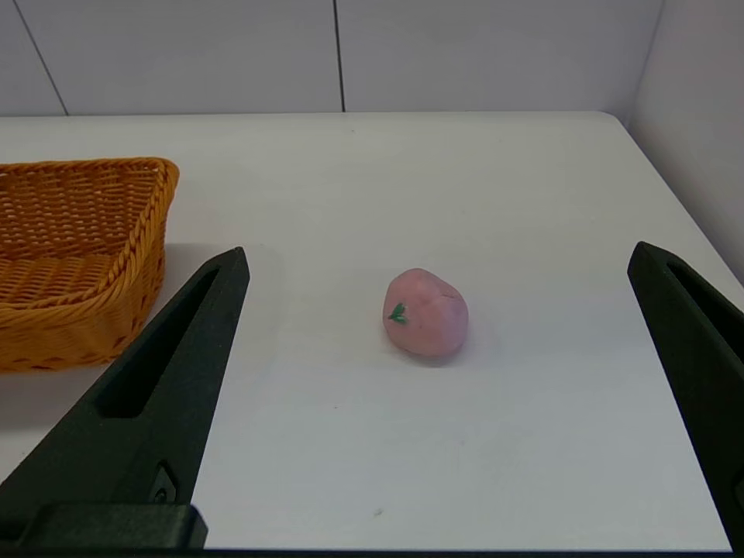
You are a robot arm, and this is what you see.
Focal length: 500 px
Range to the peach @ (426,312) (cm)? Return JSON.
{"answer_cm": 30.7}

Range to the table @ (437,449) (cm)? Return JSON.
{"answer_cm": 27.6}

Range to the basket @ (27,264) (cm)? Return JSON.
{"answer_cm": 41.1}

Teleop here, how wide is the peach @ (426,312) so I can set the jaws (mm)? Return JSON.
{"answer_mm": 58}

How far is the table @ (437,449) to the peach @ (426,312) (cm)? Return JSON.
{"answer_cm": 8.0}

